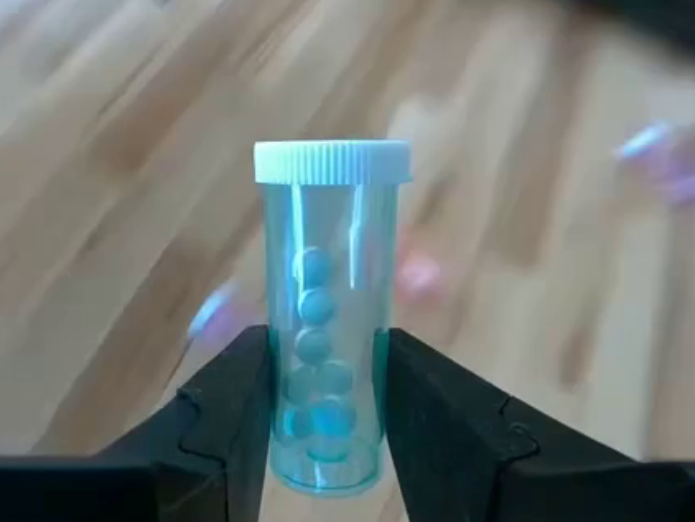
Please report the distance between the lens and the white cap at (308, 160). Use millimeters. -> about 89 millimeters
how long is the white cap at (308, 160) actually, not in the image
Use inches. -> about 1.1 inches
